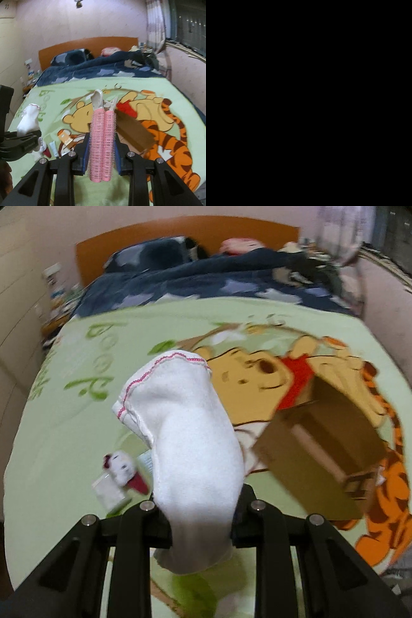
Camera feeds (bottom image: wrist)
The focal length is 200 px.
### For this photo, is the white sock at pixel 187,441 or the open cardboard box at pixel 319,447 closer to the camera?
the white sock

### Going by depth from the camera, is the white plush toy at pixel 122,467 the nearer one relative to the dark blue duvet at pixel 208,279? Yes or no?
yes

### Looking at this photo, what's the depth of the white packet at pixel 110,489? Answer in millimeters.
344 mm

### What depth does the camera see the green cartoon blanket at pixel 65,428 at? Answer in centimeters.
45.0 cm

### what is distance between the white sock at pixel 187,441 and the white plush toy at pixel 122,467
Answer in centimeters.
33.8 cm

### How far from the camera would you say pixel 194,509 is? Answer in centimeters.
6.7 cm

